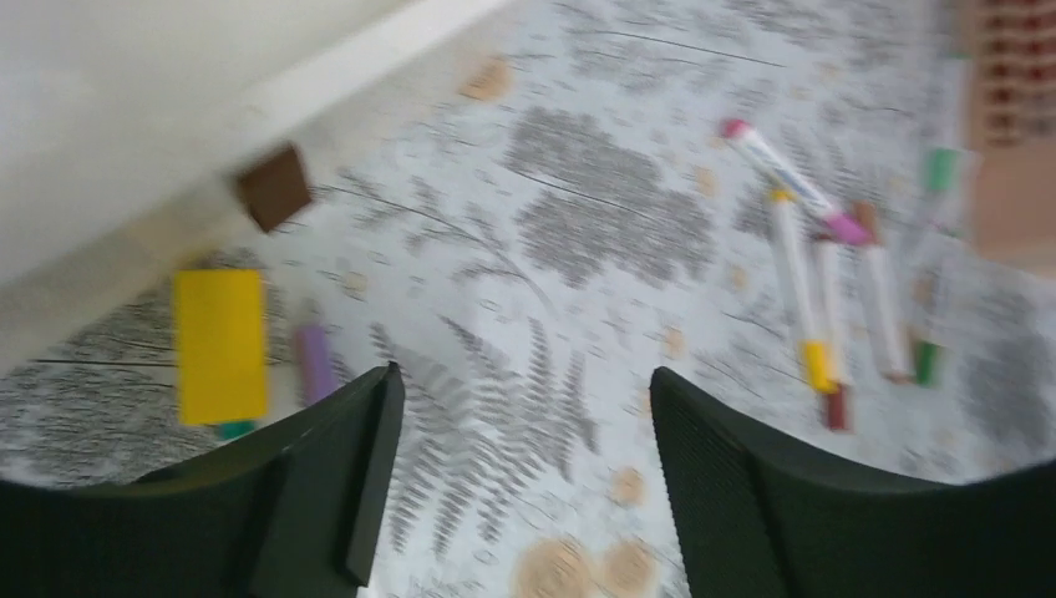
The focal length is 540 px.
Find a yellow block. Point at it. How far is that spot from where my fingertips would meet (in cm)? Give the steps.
Where the fingertips would meet: pixel (522, 372), depth ~ 14.9 cm
Yellow block: pixel (218, 295), depth ~ 17.5 cm
Ahead = object depth - fingertip depth = 17.5 - 14.9 = 2.6 cm
Right of the fingertips ~ -10.0 cm
Down from the fingertips ~ -2.2 cm
Distance = sqrt(ahead**2 + right**2 + down**2) = sqrt(2.6**2 + (-10.0)**2 + (-2.2)**2) = 10.6 cm
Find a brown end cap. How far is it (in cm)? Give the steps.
Location: (269, 186)
Edge pixels: (247, 207), (303, 173)
Apparent span = sqrt((303 - 247)**2 + (207 - 173)**2) = 66 px
Physical span ~ 1.9 cm
Distance from the camera = focal length * physical span / apparent span = 540 * 1.9 / 66 = 15.5 cm
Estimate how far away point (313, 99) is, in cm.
14.6
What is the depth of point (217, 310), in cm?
17.4
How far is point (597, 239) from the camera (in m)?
0.27
